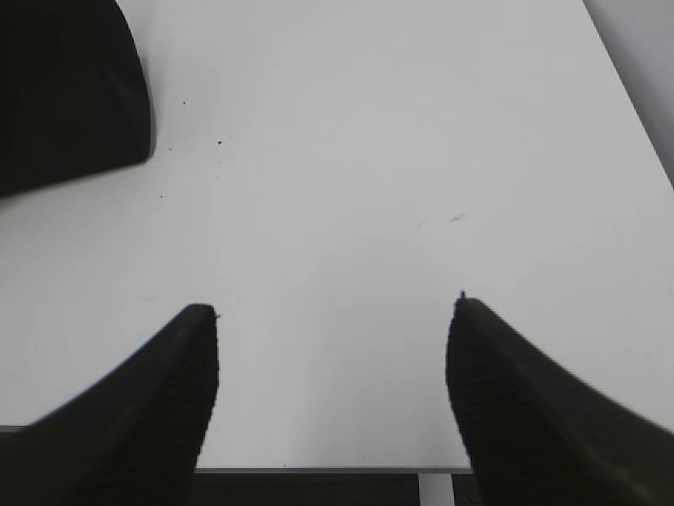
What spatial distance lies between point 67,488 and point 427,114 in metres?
0.424

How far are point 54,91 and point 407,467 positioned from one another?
0.355 metres

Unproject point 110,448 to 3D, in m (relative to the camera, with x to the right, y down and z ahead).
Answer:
(-0.029, 0.028, 0.067)

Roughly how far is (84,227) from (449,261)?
27.3 centimetres

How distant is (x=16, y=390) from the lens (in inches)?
12.94

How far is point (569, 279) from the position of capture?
0.358 m

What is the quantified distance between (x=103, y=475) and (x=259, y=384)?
0.886 feet

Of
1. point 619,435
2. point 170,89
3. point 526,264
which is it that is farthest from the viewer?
point 170,89

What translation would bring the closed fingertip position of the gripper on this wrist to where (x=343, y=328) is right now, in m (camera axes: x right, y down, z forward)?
(0.004, 0.038, 0.223)

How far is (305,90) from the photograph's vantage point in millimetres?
466

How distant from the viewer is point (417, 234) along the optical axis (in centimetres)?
38.1

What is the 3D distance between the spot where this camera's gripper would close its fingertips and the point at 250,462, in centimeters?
21.6

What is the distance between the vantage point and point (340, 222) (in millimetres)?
389

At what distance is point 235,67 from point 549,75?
0.286 metres

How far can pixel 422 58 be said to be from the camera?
484 mm

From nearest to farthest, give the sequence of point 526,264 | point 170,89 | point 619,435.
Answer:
point 619,435 < point 526,264 < point 170,89

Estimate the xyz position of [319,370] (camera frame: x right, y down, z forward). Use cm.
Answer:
(-1.3, 8.7, 32.9)

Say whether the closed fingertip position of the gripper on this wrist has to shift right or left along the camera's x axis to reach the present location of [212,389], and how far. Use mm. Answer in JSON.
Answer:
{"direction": "left", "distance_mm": 27}

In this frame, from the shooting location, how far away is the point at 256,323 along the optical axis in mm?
348

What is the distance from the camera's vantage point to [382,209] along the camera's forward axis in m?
0.395

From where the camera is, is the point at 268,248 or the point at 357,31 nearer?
the point at 268,248

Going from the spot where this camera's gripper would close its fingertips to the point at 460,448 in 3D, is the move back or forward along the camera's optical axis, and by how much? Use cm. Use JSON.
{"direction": "forward", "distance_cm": 18.1}

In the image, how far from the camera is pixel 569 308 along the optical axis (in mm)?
347

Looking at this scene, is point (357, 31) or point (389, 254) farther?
point (357, 31)

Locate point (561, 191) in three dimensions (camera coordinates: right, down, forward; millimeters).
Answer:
(171, -32, 398)
